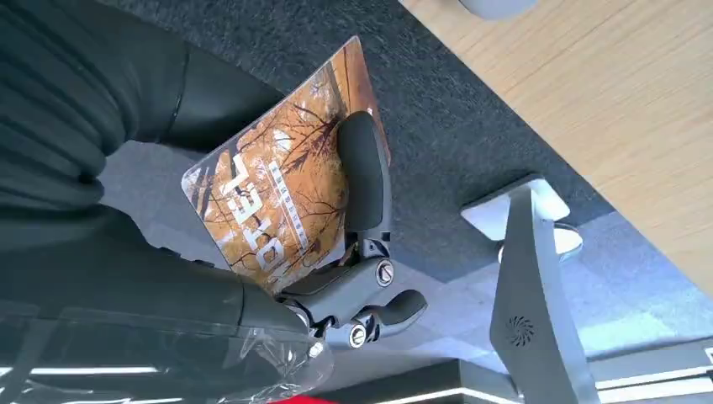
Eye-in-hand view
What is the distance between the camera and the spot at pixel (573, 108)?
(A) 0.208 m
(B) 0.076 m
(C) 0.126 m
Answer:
A
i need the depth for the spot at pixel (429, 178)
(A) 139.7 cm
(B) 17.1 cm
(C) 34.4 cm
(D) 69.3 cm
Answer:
A
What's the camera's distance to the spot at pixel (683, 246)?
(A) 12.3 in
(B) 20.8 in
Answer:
A
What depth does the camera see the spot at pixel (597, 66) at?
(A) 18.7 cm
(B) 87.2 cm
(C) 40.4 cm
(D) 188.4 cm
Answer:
A
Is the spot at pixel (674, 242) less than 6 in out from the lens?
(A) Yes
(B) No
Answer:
B
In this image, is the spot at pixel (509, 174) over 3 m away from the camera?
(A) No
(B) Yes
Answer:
A
